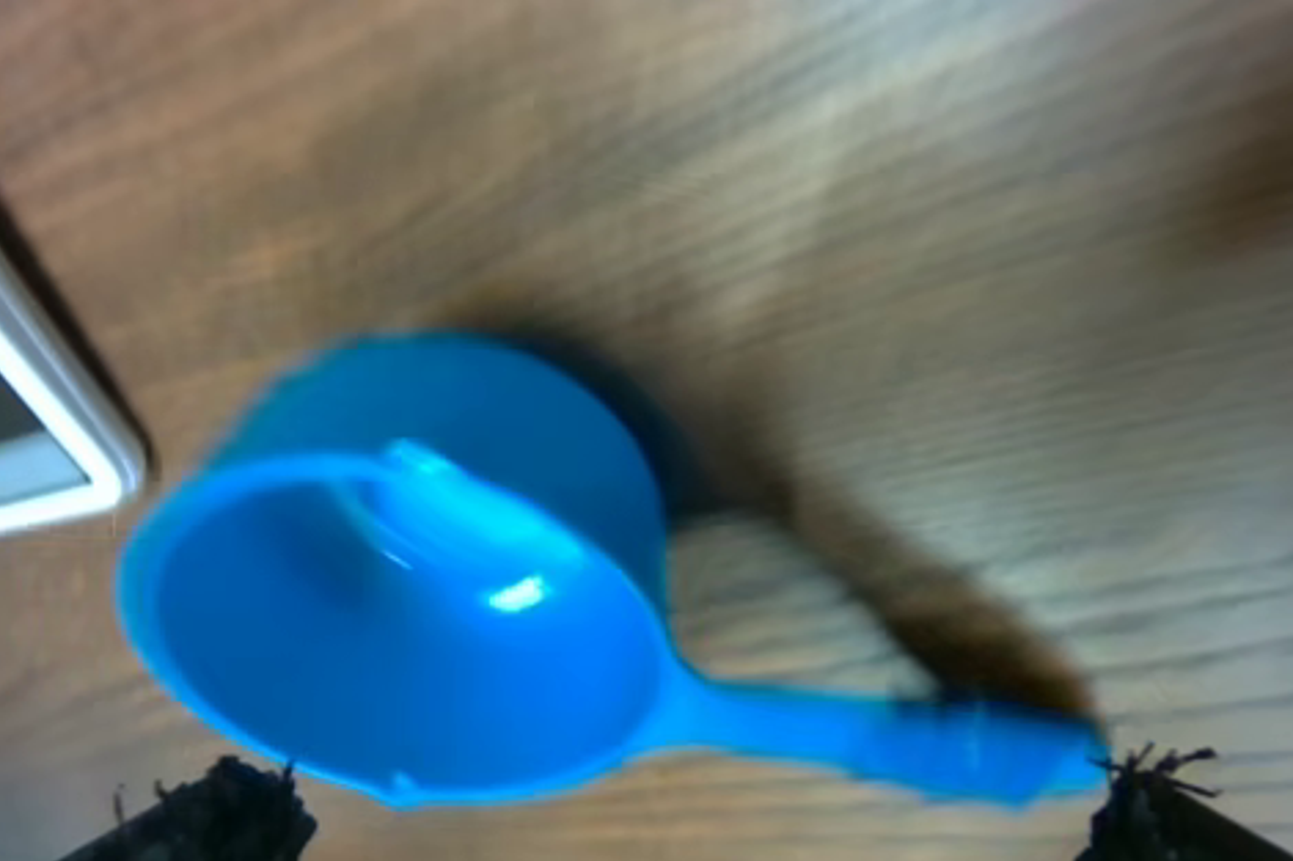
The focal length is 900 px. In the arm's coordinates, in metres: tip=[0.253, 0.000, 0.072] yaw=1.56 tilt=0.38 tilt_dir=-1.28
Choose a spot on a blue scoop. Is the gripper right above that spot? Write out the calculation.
Blue scoop: at (394, 603)
Spot straight below the gripper: (866, 462)
Offset right in the picture: about -0.088 m
Offset up in the picture: about -0.036 m
Picture right, in the arm's axes = (cos(yaw), sin(yaw)) = (cos(1.56), sin(1.56)) = (0.011, 1.000)
Picture up, in the arm's axes = (-sin(yaw), cos(yaw)) = (-1.000, 0.011)
Move = offset right * picture right + offset up * picture up = -0.088 * (0.011, 1.000) + (-0.036) * (-1.000, 0.011) = (0.035, -0.088) m
New position = tip + move = (0.253, 0.000) + (0.035, -0.088) = (0.288, -0.088) m
Distance to move = sqrt(0.035^2 + (-0.088)^2) = 0.095 m
Lined up (within 0.02 m)? 0.095 >= 0.02, so no
